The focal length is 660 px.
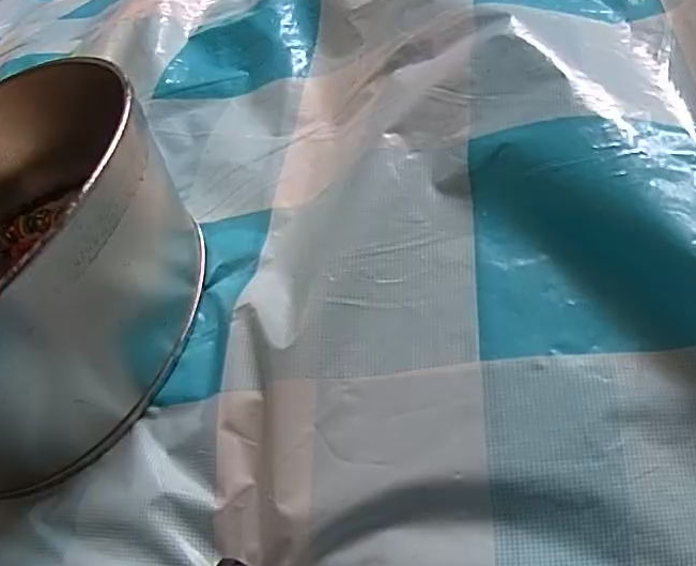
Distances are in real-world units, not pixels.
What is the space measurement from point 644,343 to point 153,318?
99mm

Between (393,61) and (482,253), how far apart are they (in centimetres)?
7.8

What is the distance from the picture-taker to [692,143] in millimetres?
121

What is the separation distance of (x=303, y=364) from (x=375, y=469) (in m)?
0.029

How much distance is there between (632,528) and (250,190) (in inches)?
5.00

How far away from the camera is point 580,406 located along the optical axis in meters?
0.106

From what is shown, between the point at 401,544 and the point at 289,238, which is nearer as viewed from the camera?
the point at 401,544

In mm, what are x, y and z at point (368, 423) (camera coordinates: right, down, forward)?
(3, 25, 117)

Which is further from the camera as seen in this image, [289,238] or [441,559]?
[289,238]

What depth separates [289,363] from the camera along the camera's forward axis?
0.132m

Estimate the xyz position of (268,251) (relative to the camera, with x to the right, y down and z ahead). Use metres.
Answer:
(-0.019, -0.008, 0.159)

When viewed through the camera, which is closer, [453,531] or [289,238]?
[453,531]

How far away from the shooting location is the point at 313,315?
0.453 ft

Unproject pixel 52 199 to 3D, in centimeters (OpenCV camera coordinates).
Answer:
(-9.0, -2.7, 18.3)

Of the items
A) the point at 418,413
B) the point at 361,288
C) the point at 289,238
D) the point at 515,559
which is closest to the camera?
the point at 515,559

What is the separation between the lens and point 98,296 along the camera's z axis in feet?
0.406

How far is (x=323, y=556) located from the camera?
0.103 m

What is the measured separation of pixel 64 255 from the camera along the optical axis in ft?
0.375

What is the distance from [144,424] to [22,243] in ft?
0.264

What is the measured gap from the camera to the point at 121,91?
140 mm

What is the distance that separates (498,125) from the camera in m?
0.146

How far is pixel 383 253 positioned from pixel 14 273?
0.076m

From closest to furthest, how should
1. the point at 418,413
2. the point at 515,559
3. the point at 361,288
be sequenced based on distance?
the point at 515,559
the point at 418,413
the point at 361,288
